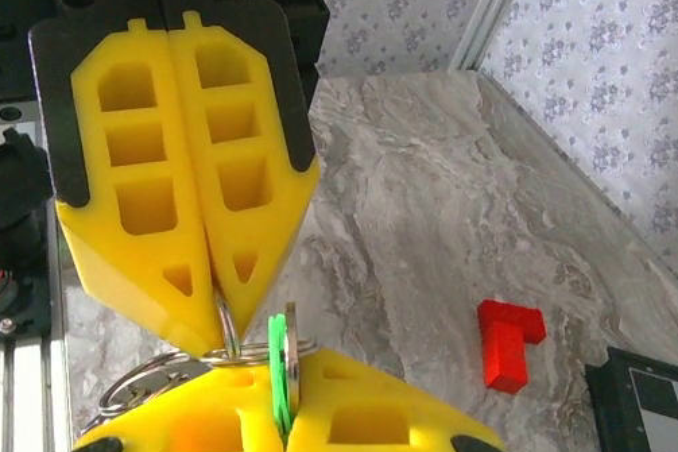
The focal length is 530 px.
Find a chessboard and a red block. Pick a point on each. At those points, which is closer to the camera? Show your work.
Chessboard: pixel (650, 404), depth ≈ 48.2 cm
Red block: pixel (510, 325), depth ≈ 53.2 cm
Comparison: 48.2 < 53.2
Closer: chessboard
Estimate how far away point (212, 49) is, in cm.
10.8
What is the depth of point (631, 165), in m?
0.726
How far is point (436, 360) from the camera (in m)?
0.523
